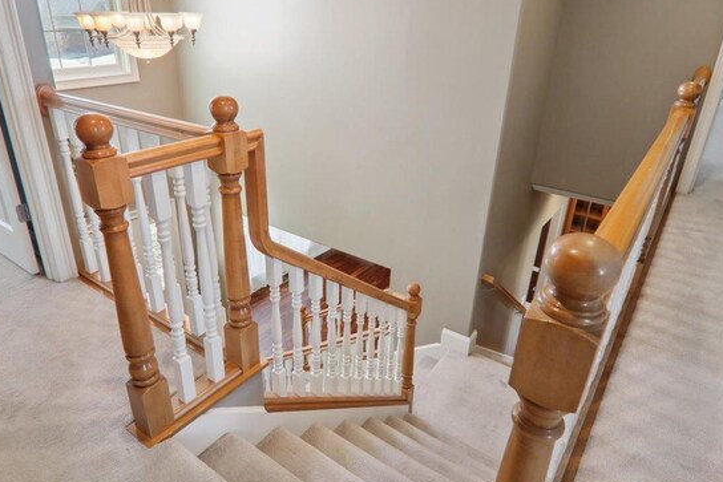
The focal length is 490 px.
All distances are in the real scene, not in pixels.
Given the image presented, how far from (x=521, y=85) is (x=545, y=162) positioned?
1170mm

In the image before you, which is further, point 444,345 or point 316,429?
point 444,345

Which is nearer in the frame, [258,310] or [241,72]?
[241,72]

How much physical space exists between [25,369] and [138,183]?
92 centimetres

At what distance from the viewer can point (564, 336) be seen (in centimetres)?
70

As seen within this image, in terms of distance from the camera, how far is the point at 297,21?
426 centimetres

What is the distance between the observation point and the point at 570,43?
167 inches

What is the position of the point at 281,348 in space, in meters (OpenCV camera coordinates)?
(-0.33, 0.44, 2.01)

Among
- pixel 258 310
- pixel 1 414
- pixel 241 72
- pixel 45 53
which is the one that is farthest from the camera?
pixel 258 310

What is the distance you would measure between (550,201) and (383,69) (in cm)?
287

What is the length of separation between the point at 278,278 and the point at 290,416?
71cm

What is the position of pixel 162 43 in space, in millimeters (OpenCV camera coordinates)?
(-1211, -1207, 2914)

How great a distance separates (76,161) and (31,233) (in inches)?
59.0

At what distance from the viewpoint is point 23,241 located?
2.40m

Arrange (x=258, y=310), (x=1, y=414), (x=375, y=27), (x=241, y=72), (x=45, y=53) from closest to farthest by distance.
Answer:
(x=1, y=414) → (x=45, y=53) → (x=375, y=27) → (x=241, y=72) → (x=258, y=310)

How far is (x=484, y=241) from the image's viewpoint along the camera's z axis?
407 cm

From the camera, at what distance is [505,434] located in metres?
3.50

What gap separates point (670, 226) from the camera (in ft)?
10.1

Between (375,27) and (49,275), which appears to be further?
(375,27)

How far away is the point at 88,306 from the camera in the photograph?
2253 mm

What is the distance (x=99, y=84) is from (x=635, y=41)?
4.66m

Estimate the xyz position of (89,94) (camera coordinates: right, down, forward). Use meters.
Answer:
(-2.49, -1.34, 4.36)

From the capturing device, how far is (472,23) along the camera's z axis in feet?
11.6
